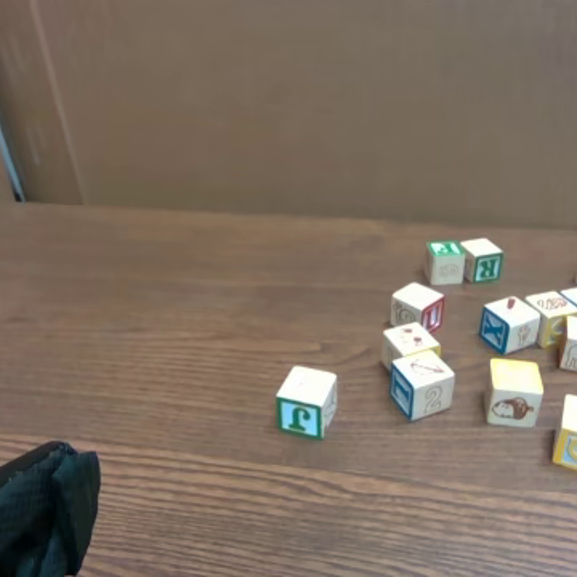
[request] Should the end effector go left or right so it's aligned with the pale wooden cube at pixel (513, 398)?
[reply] right
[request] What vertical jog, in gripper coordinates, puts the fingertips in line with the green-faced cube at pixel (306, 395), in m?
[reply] down 0.124 m
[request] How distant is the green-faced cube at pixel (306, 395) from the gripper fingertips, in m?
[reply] 0.223 m
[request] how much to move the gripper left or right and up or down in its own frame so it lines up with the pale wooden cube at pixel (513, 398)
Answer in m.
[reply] right 0.109 m, then down 0.127 m
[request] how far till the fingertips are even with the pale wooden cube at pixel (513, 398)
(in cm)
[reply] 18.6 cm
